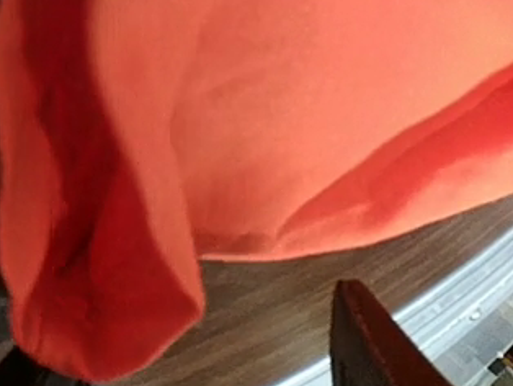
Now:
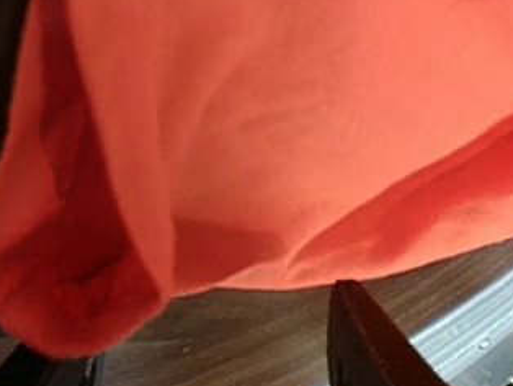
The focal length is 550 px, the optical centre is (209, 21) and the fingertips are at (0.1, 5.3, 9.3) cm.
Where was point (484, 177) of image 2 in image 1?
[476, 134]
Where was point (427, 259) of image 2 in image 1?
[420, 222]
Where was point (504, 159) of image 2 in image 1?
[495, 115]
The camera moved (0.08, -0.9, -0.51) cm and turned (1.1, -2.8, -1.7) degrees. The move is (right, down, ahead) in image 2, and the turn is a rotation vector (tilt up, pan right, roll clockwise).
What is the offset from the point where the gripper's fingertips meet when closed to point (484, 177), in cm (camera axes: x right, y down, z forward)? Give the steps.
Same point in image 1: (476, 134)
Lens distortion: too large to triangulate
Depth ≈ 13.6 cm
Right of the camera ≈ 7.6 cm
Down from the camera ≈ 4.3 cm
Offset = (right, down, depth) - fingertips = (7.6, 4.3, 13.6) - (0.1, 5.3, 9.3) = (7.5, -1.0, 4.3) cm
Would the fingertips close on that exact spot? no
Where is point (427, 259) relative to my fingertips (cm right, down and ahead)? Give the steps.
Same point in image 1: (420, 222)
Lens distortion: too large to triangulate
Depth ≈ 13.2 cm
Right of the camera ≈ 5.9 cm
Down from the camera ≈ 6.4 cm
Offset = (right, down, depth) - fingertips = (5.9, 6.4, 13.2) - (0.1, 5.3, 9.3) = (5.8, 1.1, 3.9) cm
Would the fingertips close on that exact spot? no
